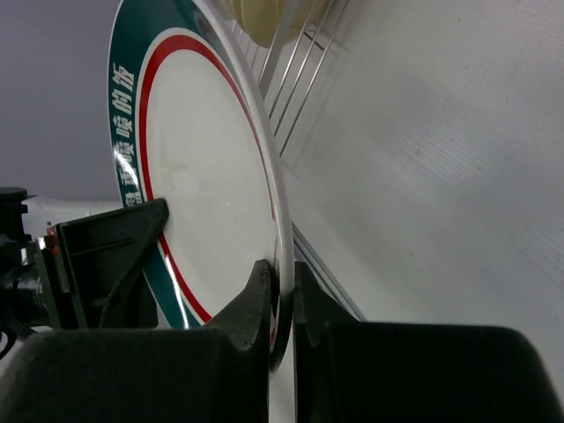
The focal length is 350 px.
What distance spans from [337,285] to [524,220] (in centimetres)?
24.9

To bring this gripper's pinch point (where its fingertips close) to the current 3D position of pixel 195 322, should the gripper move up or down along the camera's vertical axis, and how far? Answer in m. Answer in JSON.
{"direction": "down", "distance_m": 0.051}

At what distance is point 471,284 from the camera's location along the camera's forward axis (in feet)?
1.071

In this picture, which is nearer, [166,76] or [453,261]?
[166,76]

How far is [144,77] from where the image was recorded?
20.5 centimetres

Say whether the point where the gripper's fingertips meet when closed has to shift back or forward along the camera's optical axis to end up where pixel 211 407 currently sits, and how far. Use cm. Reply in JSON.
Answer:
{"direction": "back", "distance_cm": 11.4}

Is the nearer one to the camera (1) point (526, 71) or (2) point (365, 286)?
(1) point (526, 71)

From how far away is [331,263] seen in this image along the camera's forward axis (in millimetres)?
486

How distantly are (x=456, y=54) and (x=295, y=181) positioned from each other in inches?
10.86

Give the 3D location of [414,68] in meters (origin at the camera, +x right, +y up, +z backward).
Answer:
(0.129, 0.147, -0.347)

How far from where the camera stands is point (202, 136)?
18.4 cm

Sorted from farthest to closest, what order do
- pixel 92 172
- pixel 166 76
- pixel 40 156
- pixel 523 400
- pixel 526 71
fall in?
1. pixel 92 172
2. pixel 40 156
3. pixel 526 71
4. pixel 166 76
5. pixel 523 400

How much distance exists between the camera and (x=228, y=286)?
0.642ft

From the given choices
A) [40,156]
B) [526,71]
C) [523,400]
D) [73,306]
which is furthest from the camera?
[40,156]

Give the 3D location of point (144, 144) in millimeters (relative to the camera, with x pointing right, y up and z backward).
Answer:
(-97, 47, -237)

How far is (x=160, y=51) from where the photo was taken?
7.21 inches

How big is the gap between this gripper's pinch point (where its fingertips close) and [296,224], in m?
0.393

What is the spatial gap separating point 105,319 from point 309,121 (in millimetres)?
358

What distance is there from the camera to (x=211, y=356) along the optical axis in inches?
1.41

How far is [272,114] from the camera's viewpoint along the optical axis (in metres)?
0.557

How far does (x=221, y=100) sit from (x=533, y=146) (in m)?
0.252

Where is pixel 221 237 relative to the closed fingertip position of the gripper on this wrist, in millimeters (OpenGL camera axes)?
(-34, 10, -44)

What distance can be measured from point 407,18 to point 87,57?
0.572 meters

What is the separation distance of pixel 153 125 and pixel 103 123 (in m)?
0.603

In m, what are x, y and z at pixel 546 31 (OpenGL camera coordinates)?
(0.195, 0.137, -0.257)

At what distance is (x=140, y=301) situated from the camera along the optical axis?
0.266m
